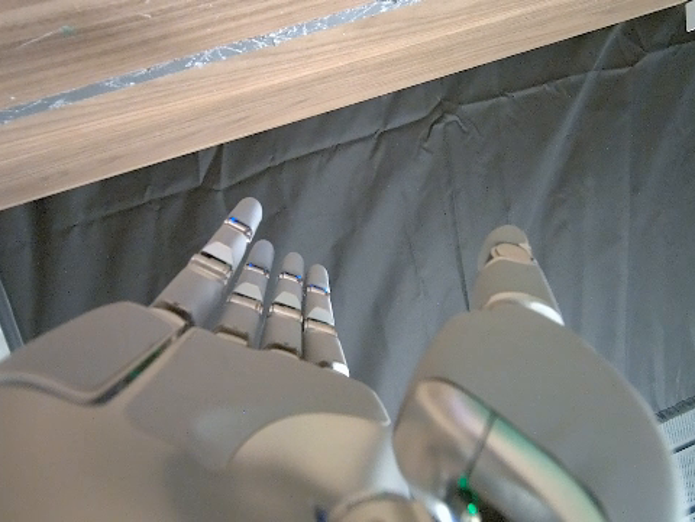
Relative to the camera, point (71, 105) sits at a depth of 23.3 cm.
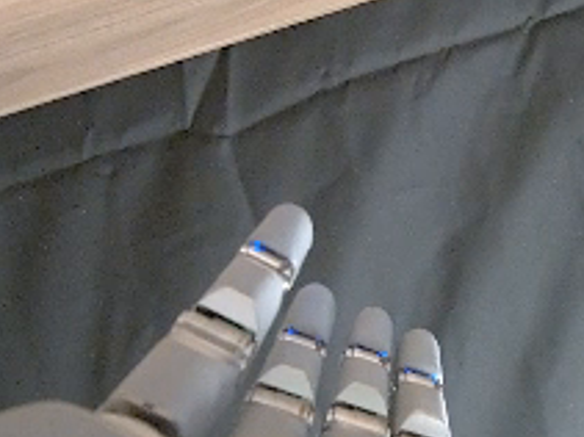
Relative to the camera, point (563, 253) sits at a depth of 54.8 cm.
